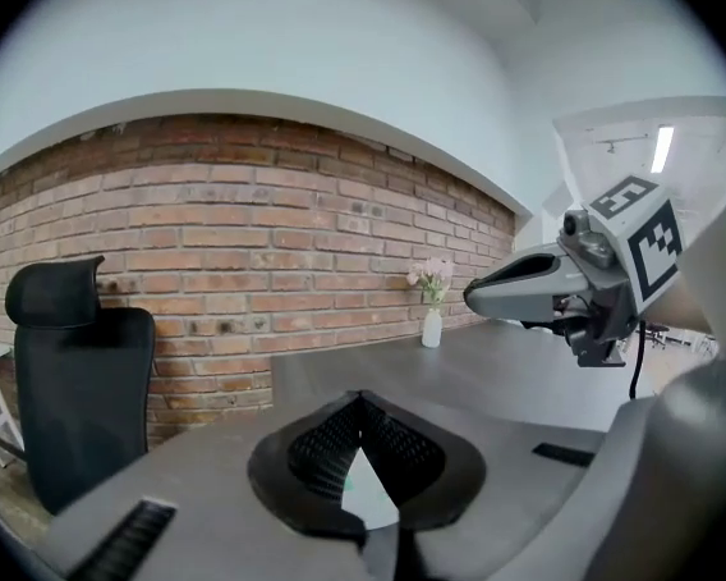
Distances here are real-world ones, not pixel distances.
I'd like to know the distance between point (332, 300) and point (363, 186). 384 mm
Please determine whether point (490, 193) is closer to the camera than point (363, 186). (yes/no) no
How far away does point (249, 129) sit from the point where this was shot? 408 mm
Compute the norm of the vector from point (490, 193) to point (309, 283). 957 mm
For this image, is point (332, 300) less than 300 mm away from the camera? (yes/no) no
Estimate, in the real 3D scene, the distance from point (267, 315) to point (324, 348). 202 mm
